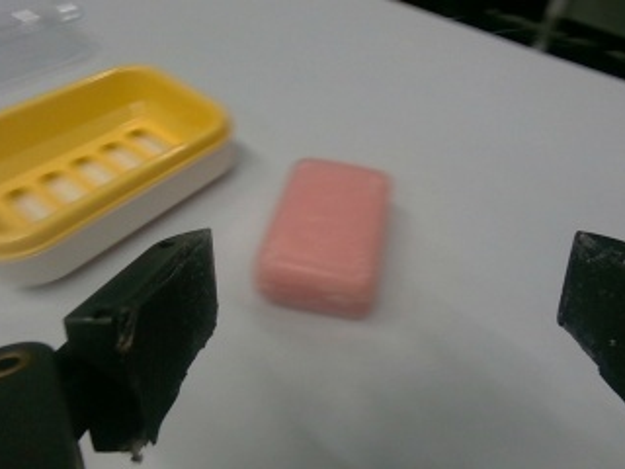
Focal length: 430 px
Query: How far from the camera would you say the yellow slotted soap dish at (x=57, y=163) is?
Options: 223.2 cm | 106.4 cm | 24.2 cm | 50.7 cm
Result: 24.2 cm
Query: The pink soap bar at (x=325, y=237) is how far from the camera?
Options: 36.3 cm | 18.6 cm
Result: 18.6 cm
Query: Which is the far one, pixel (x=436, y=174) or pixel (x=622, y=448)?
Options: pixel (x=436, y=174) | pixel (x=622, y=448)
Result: pixel (x=436, y=174)
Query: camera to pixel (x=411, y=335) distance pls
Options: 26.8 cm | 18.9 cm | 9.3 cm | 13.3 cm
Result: 18.9 cm
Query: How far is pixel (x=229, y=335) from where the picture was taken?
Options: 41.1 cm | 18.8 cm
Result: 18.8 cm
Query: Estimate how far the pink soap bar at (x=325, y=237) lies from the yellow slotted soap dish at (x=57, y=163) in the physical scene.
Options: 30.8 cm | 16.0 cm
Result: 16.0 cm
